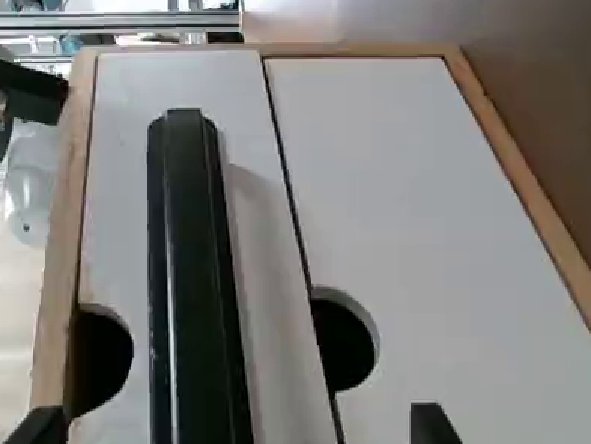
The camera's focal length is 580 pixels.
Say the depth of the handle at (199,336).
Answer: 16.4cm, roughly.
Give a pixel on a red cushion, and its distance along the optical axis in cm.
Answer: I'd need a view that shows the red cushion, and this one doesn't.
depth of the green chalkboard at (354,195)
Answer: I don't see the green chalkboard anywhere in the frame.
Need the closer of the surface at (74,103) and the drawer at (122,247) to the camera.
Answer: The drawer at (122,247) is closer.
